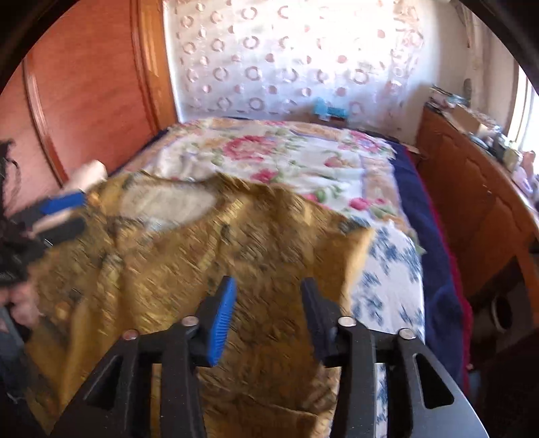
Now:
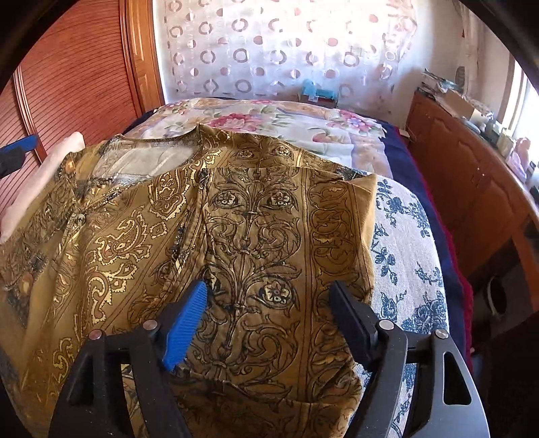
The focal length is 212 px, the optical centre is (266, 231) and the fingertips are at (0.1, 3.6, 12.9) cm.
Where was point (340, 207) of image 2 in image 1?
[340, 261]
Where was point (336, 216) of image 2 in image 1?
[336, 270]
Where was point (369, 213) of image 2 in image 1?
[364, 265]
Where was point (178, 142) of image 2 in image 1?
[200, 186]
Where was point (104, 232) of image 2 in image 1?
[142, 276]
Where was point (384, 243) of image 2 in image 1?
[375, 290]
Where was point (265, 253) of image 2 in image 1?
[277, 301]
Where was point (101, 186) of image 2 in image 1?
[132, 228]
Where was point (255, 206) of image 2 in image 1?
[271, 262]
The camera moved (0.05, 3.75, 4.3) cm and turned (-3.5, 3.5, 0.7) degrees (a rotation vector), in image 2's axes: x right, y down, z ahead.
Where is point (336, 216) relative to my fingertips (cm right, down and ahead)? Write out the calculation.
Match in image 1: (336, 270)
Lens distortion: too large to triangulate
Depth by eye ≈ 15.6 cm
Right of the camera ≈ 5.4 cm
Down from the camera ≈ -1.1 cm
Offset = (right, down, depth) - fingertips = (5.4, -1.1, 15.6) - (0.1, 3.6, 12.9) = (5.3, -4.7, 2.7) cm
Between the fingers? no
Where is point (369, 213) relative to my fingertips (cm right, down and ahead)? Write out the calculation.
Match in image 1: (364, 265)
Lens distortion: too large to triangulate
Depth by eye ≈ 15.2 cm
Right of the camera ≈ 8.1 cm
Down from the camera ≈ -1.4 cm
Offset = (right, down, depth) - fingertips = (8.1, -1.4, 15.2) - (0.1, 3.6, 12.9) = (8.0, -5.0, 2.3) cm
Between the fingers? no
